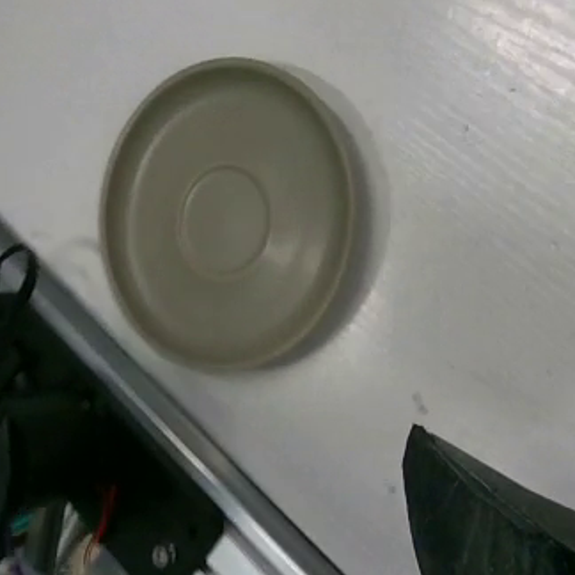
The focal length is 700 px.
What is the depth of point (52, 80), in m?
0.40
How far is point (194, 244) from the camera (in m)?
0.35
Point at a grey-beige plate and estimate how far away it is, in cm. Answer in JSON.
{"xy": [231, 180], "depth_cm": 33.4}
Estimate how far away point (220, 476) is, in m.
0.35
